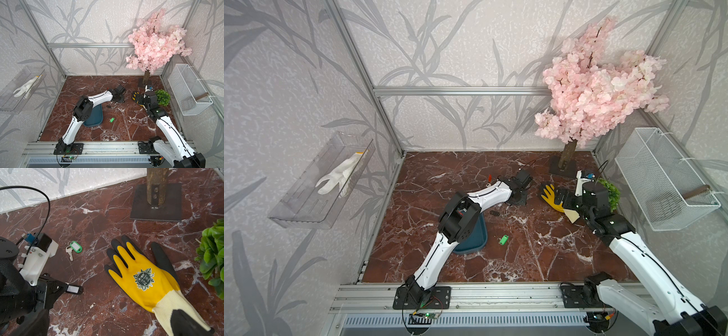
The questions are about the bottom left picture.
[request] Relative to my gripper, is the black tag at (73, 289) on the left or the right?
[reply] Left for the black tag at (73, 289).
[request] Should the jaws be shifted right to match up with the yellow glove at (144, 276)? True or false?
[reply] true
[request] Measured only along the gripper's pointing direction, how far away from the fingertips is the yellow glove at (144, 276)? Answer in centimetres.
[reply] Looks like 15.8 centimetres.
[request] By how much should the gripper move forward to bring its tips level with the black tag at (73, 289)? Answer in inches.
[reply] It's 6.9 inches.
